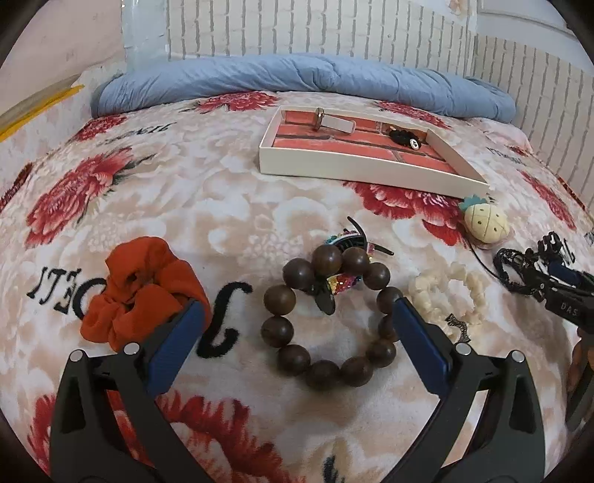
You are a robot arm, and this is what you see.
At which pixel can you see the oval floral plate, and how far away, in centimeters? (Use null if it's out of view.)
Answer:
null
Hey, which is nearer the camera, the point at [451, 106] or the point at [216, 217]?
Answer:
The point at [216, 217]
